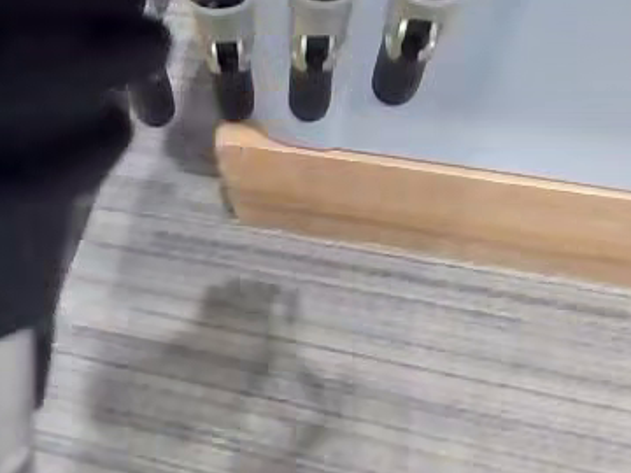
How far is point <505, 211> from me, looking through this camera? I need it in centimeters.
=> It's roughly 50.3 cm from the lens.
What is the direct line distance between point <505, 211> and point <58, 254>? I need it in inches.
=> It comes to 18.7 in.
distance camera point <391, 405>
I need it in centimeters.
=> It's roughly 56.5 cm from the lens.
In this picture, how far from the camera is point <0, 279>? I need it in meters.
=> Its depth is about 0.060 m.
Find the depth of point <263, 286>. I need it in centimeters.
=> Approximately 57.9 cm.
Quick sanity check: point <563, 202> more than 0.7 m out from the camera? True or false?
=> False.
